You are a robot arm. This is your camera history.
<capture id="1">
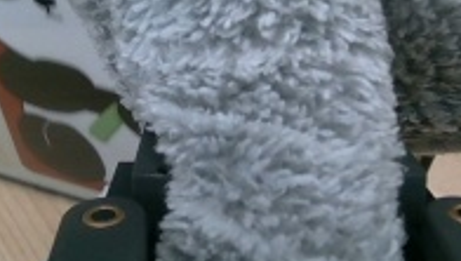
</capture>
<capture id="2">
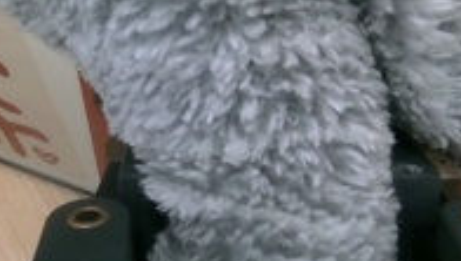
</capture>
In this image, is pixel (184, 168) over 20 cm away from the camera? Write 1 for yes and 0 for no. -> 0
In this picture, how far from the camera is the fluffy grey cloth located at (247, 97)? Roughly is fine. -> 7 cm.
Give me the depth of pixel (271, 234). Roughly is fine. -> 7 cm.
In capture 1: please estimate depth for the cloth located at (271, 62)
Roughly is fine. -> 7 cm.
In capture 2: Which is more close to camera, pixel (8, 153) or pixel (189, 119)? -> Pixel (189, 119).
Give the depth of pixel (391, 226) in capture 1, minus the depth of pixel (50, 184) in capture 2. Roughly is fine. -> -17 cm.
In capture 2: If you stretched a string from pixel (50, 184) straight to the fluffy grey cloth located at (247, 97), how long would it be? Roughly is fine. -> 20 cm.
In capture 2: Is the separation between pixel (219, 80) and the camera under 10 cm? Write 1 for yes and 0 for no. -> 1
